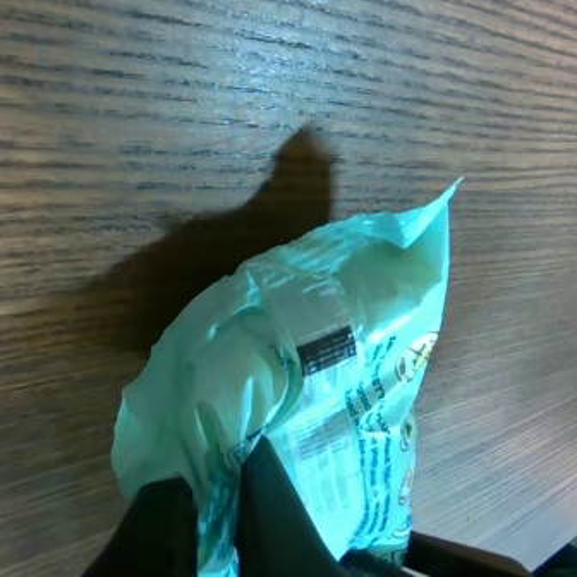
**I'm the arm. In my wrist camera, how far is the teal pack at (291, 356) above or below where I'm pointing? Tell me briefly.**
It's 0.021m up.

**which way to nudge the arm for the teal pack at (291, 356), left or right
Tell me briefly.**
Right for the teal pack at (291, 356).

